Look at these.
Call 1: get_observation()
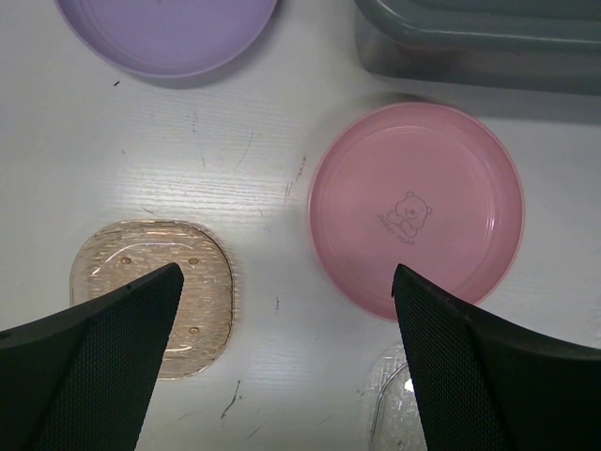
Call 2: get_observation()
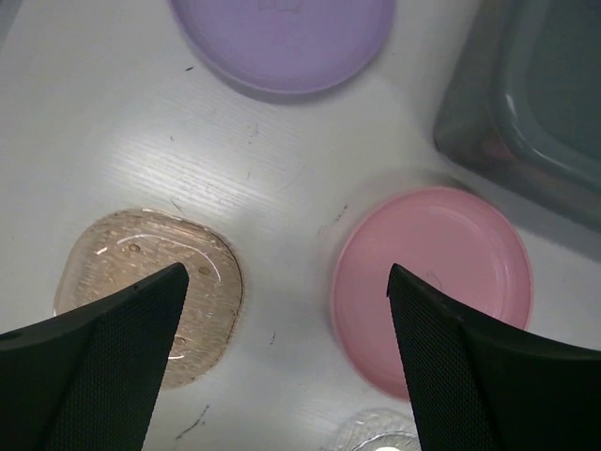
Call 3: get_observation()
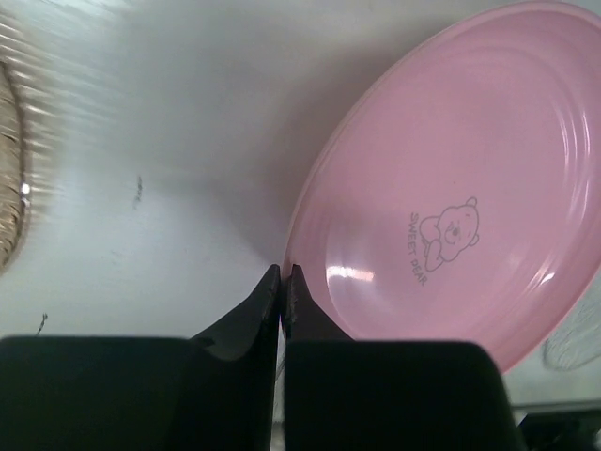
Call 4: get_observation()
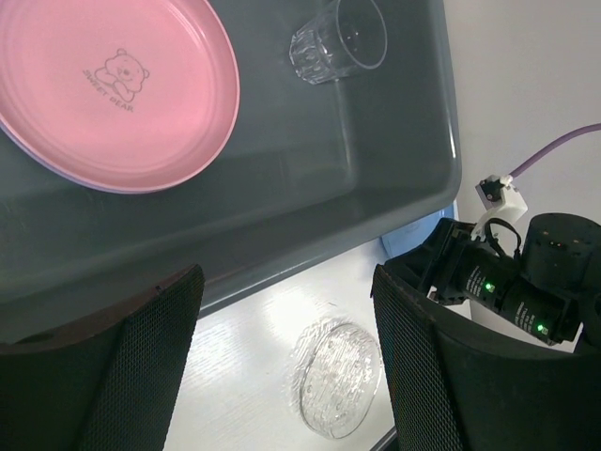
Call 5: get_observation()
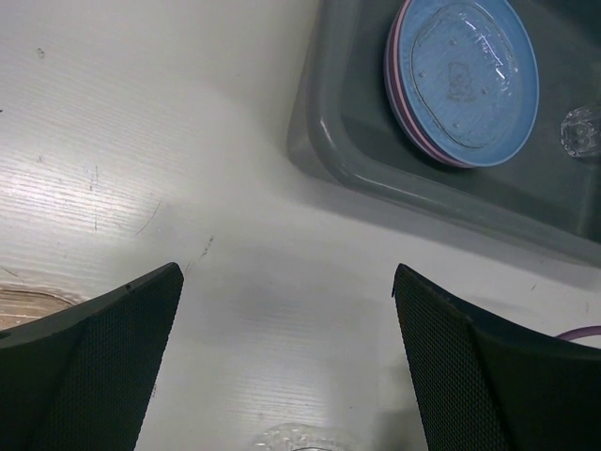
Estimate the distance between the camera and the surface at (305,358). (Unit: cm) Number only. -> 36.4
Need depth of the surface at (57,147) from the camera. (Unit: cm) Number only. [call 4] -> 27.5
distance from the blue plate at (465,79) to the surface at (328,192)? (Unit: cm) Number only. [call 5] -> 20.3
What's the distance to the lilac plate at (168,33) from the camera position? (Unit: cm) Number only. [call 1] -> 33.4
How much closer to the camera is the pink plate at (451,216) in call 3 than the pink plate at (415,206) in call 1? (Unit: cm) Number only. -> 16.9
